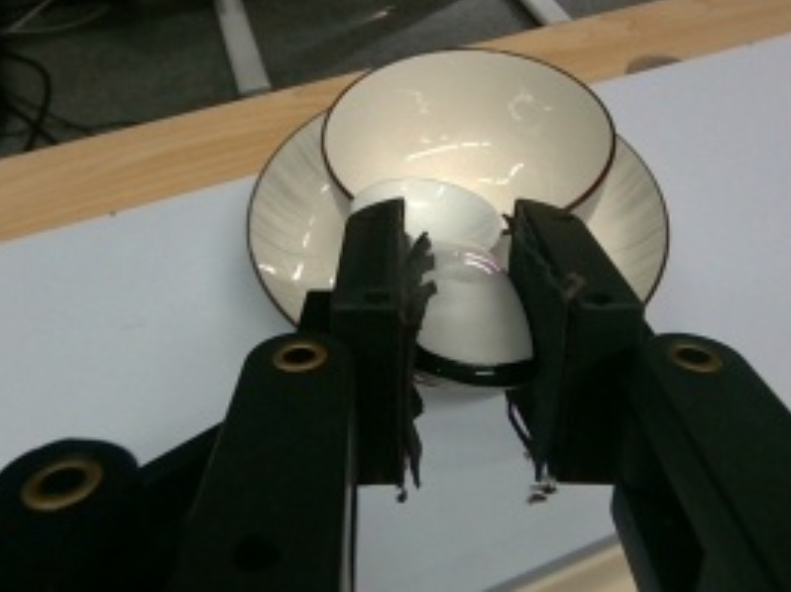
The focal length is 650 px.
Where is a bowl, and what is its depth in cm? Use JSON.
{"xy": [480, 120], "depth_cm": 29.7}
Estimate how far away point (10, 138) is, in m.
1.401
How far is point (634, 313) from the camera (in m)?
0.077
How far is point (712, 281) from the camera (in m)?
0.289
